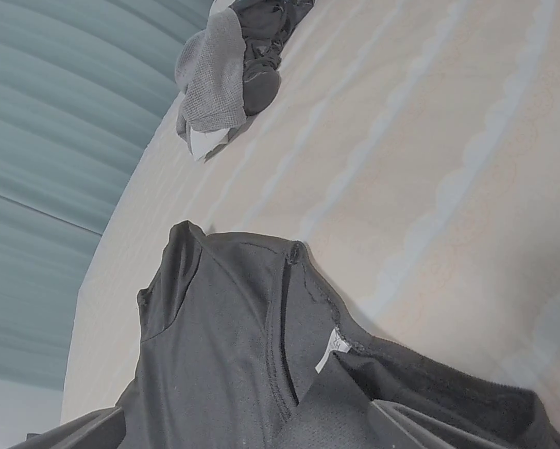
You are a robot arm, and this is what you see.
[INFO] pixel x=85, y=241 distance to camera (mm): 1435
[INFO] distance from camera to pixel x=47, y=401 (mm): 1479
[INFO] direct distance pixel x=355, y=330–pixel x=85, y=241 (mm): 1818
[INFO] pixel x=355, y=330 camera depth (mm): 130
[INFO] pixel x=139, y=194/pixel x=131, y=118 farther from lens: pixel x=131, y=118
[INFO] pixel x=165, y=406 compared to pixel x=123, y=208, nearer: pixel x=165, y=406
